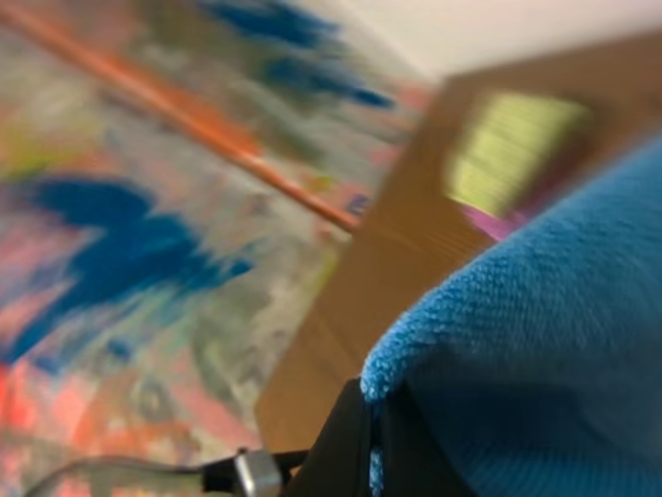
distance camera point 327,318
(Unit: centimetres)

The camera is 83.2cm from point 327,318.

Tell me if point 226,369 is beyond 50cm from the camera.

yes

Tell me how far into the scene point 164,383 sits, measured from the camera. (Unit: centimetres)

Point 164,383 sits about 98.2cm away.

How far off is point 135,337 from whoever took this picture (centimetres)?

It's roughly 93.3cm from the lens.

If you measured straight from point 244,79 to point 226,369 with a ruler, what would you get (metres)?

Best guess: 0.603m.

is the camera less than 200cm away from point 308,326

yes

